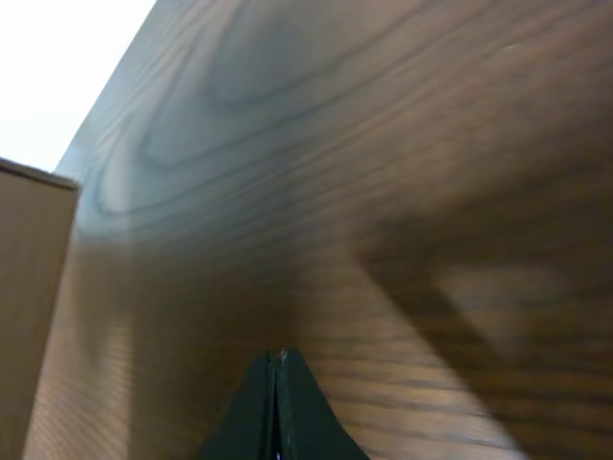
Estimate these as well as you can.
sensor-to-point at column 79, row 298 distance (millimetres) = 374
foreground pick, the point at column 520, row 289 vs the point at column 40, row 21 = point at column 520, row 289
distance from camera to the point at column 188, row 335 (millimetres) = 205
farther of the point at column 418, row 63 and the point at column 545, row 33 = point at column 418, row 63
